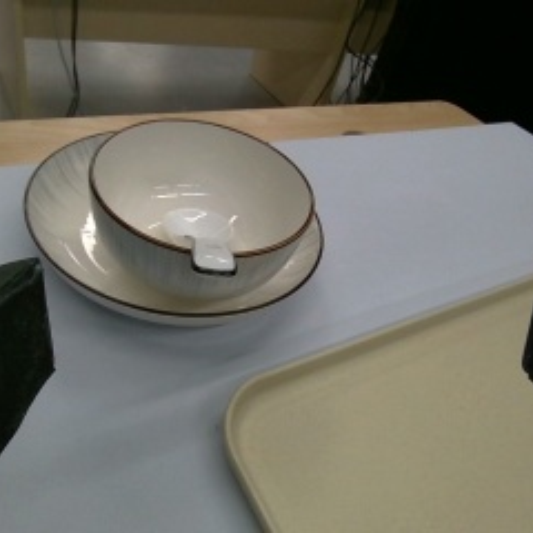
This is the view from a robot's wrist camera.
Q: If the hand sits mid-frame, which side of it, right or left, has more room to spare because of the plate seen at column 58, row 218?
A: Right
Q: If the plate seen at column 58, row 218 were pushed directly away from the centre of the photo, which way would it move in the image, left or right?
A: Left
